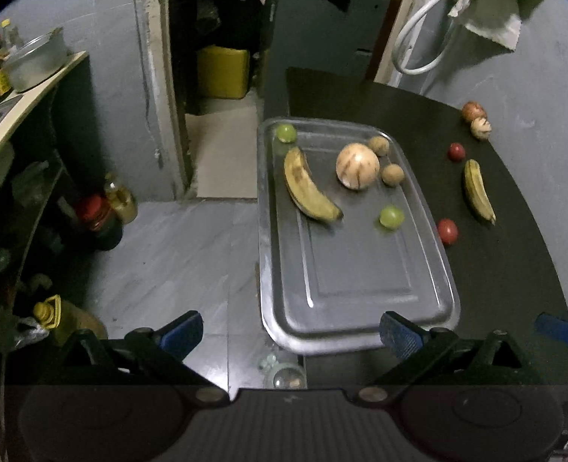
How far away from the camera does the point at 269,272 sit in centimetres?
23.9

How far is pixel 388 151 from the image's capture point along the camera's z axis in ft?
1.248

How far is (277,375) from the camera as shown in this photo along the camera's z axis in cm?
64.7

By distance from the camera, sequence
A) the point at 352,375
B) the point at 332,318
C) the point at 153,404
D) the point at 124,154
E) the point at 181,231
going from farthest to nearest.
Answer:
the point at 181,231 → the point at 124,154 → the point at 332,318 → the point at 352,375 → the point at 153,404

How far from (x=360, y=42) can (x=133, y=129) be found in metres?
0.988

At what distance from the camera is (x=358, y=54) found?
1.026 metres

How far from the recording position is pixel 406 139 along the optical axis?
16.47 inches

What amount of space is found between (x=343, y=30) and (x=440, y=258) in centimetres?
109.7

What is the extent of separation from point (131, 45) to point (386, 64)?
2.600ft

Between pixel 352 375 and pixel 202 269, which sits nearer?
pixel 352 375

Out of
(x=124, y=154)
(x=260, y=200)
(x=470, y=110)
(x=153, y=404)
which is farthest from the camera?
(x=124, y=154)

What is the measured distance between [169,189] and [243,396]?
1.225m

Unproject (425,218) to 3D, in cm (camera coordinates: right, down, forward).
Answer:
(17.1, -1.6, 30.6)

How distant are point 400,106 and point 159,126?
793 millimetres

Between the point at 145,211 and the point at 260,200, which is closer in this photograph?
the point at 260,200

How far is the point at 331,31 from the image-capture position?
93.4 centimetres

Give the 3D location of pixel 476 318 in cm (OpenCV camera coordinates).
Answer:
(22.2, 9.9, 25.4)

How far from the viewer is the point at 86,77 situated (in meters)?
0.633

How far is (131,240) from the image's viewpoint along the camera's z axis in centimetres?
107.7

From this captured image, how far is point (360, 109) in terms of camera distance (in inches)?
17.66

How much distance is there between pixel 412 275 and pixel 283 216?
15.3cm

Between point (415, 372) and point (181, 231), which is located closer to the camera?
point (415, 372)

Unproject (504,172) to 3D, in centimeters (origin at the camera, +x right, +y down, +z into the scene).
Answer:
(46.5, -13.3, 44.4)
